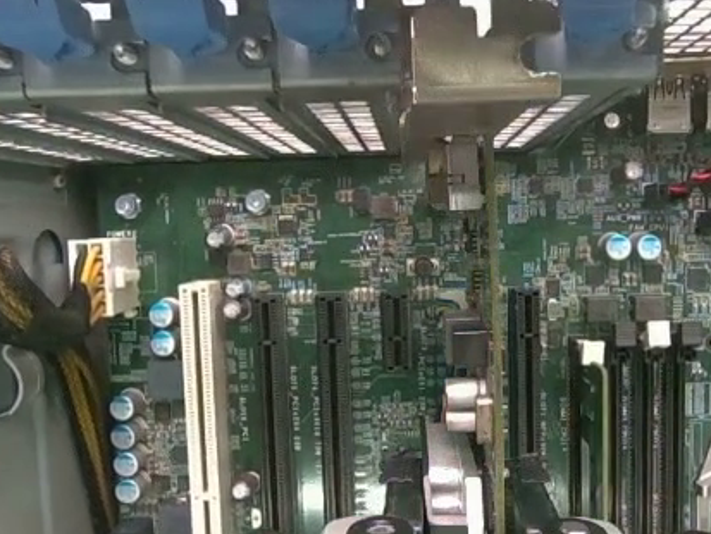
Query: which is nearer, pixel (112, 467) or pixel (18, 126)
Result: Pixel (18, 126)
Query: Which is further off, pixel (6, 64) or pixel (601, 357)?
Result: Pixel (601, 357)
Query: How far is pixel (6, 64) from pixel (112, 467), in centimetres? Say it as you would aloud.
Result: Fifteen centimetres
Query: Camera-to-pixel (83, 198) range, in centimetres? Say it as you would aloud.
Result: Twenty-three centimetres
